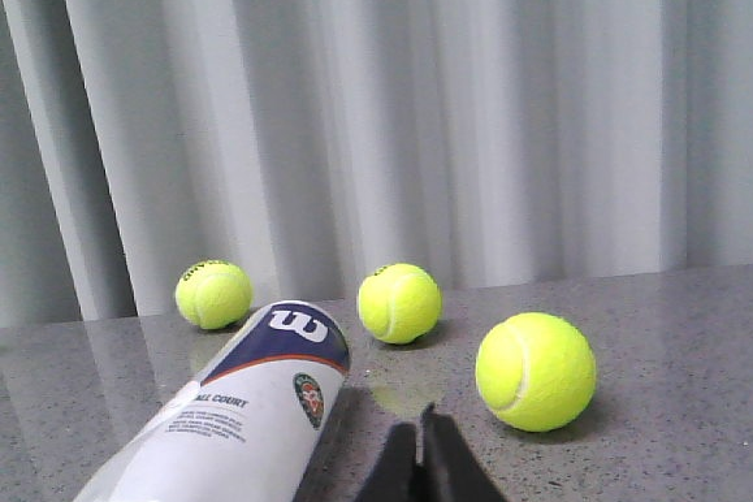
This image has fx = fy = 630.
forward gap from the gripper tips along the approach axis to the ball at (536, 359): 19.8 cm
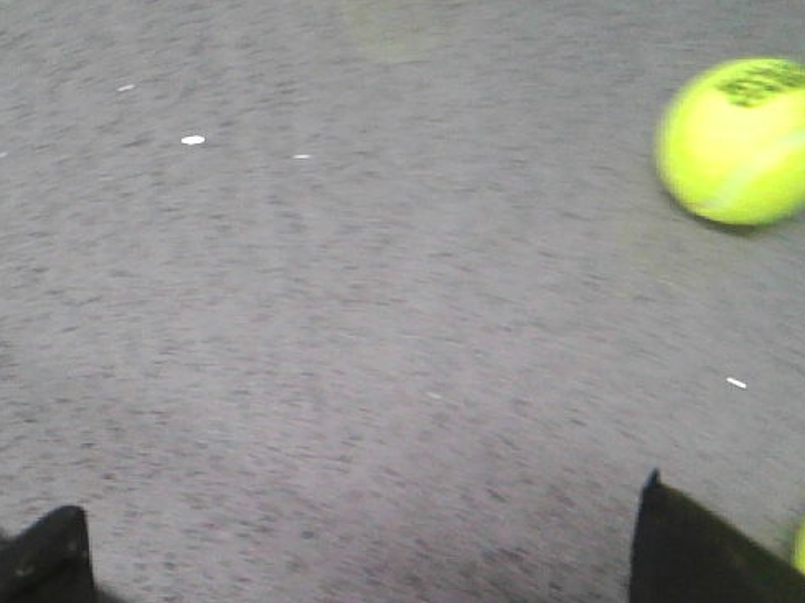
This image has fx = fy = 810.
forward gap from the gripper tips along the approach axis to the ball at (751, 145): 21.8 cm
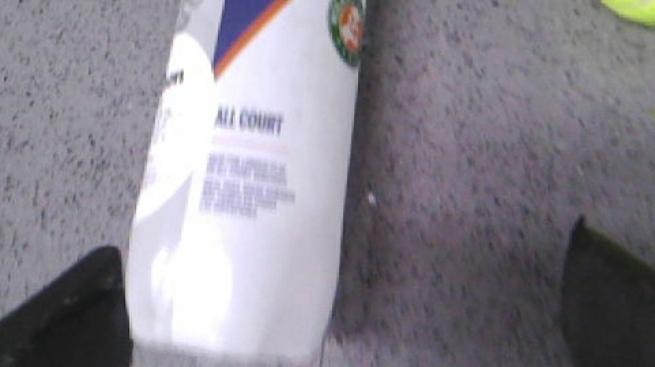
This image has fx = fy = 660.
forward gap from the gripper tips along the approach axis to the can at (237, 220): 8.3 cm
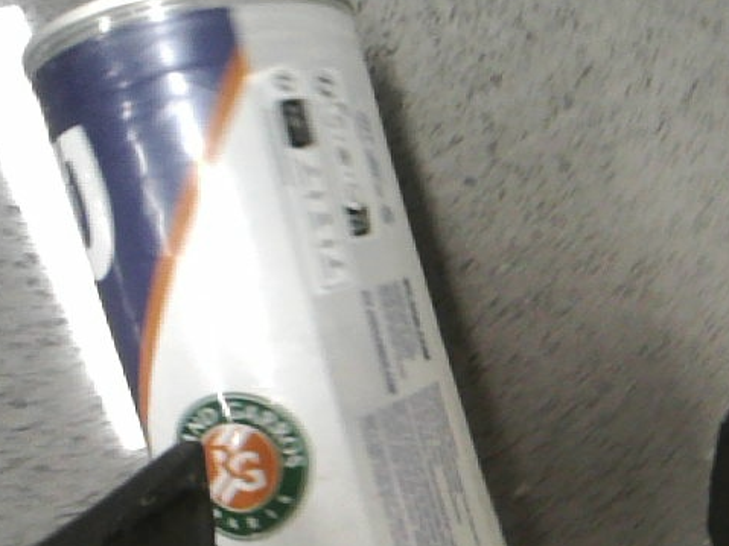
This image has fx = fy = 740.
forward gap from the gripper tips along the approach axis to the can at (207, 102): 3.6 cm
